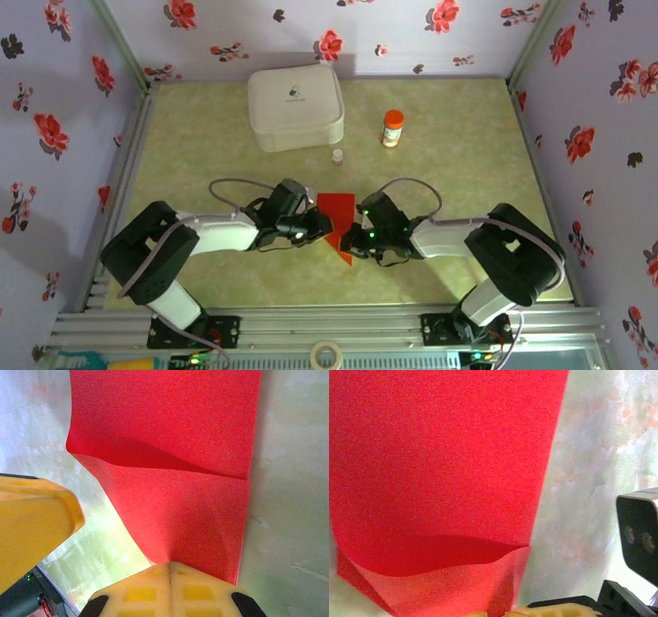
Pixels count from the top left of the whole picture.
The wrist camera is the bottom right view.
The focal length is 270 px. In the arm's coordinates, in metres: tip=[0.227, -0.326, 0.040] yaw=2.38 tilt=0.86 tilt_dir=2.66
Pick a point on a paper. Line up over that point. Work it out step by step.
Paper: pixel (439, 465)
Where the gripper would land: (451, 584)
Gap right in the image ≈ -0.002 m
Gap up in the image ≈ 0.049 m
Image right, in the arm's axes = (cos(yaw), sin(yaw)) = (cos(2.38), sin(2.38)) = (-0.724, 0.690)
Image up, in the arm's axes = (-sin(yaw), cos(yaw)) = (-0.690, -0.724)
Move = gap right × image right + gap up × image up = -0.002 × (-0.724, 0.690) + 0.049 × (-0.690, -0.724) = (-0.032, -0.037) m
Goal = tip + move = (0.227, -0.326) + (-0.032, -0.037) = (0.195, -0.363) m
Length of the move = √((-0.032)² + (-0.037)²) = 0.049 m
Lined up to begin with (within 0.02 m)? 0.049 ≥ 0.02, so no
